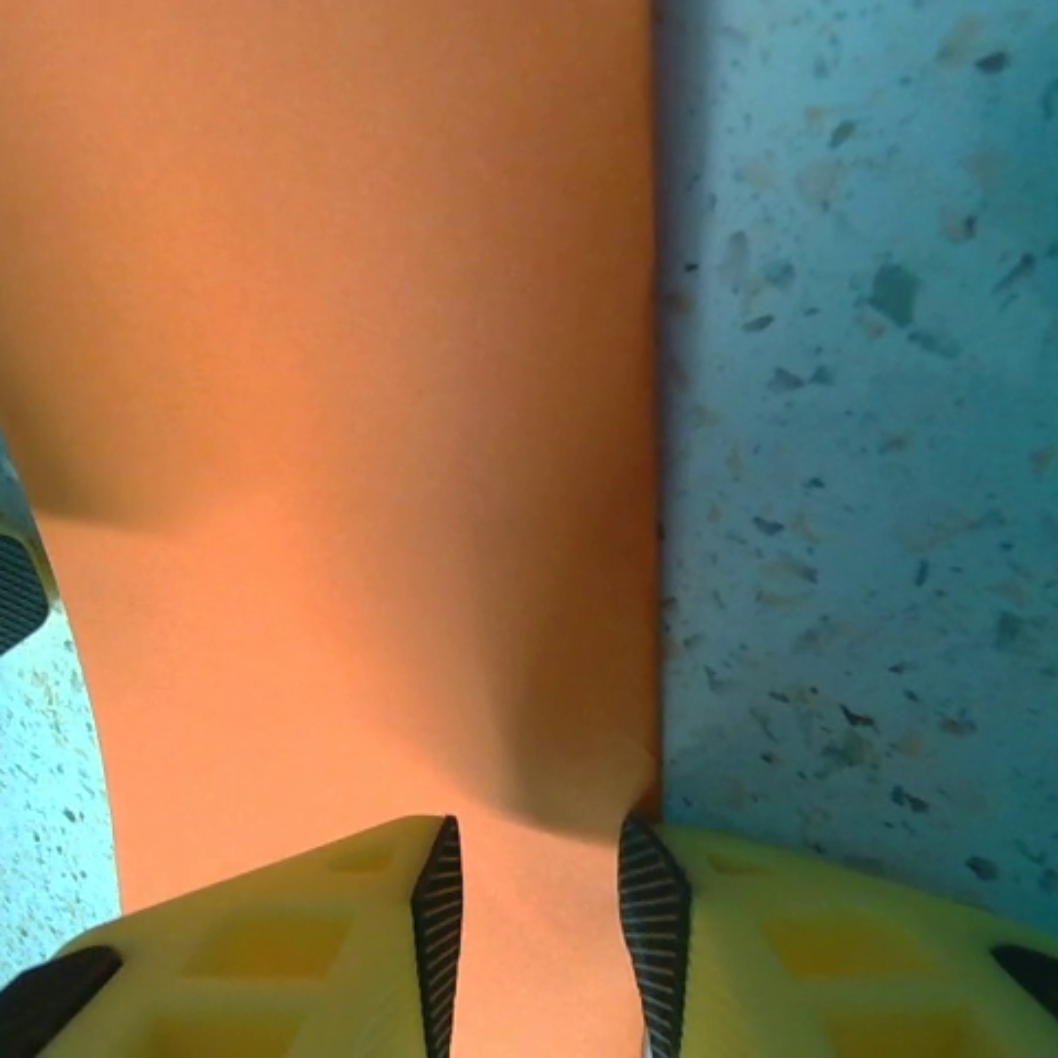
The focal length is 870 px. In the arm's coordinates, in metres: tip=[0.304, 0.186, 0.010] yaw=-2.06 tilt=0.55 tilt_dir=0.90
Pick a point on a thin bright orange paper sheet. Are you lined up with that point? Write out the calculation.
Thin bright orange paper sheet: at (294, 274)
Spot straight below the gripper: (569, 837)
Gap right in the image ≈ -0.030 m
Gap up in the image ≈ 0.060 m
Image right, in the arm's axes = (cos(yaw), sin(yaw)) = (cos(-2.06), sin(-2.06)) = (-0.470, -0.883)
Image up, in the arm's axes = (-sin(yaw), cos(yaw)) = (0.883, -0.470)
Move = gap right × image right + gap up × image up = -0.030 × (-0.470, -0.883) + 0.060 × (0.883, -0.470) = (0.067, -0.002) m
Goal = tip + move = (0.304, 0.186) + (0.067, -0.002) = (0.371, 0.184) m
Distance to move = √(0.067² + (-0.002)²) = 0.067 m
Lined up (within 0.02 m)? 0.067 ≥ 0.02, so no
